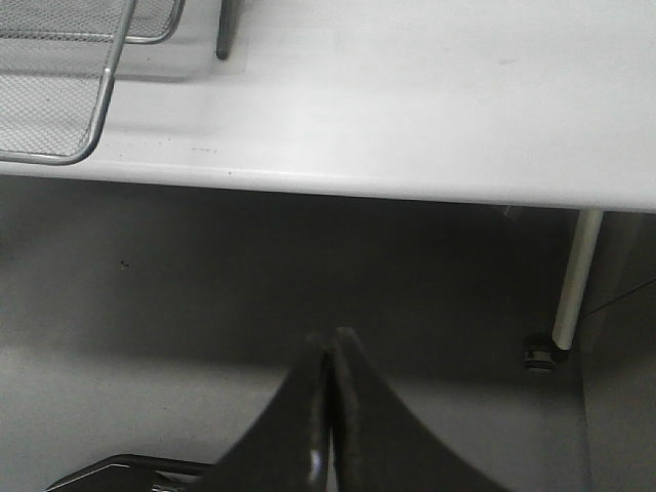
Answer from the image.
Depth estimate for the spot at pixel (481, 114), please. Approx. 0.415 meters
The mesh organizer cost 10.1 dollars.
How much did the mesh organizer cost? The mesh organizer cost 10.1 dollars.
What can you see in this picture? A robot's dark gripper points toward a white table with metal mesh items on its left side, above a plain grey floor.
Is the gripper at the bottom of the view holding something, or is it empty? It looks empty.
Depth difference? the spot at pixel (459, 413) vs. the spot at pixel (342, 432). Approx. 0.938 meters
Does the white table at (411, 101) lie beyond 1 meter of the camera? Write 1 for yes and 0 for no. 0
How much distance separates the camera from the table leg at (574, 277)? Approx. 0.858 meters
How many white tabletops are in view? Just one.
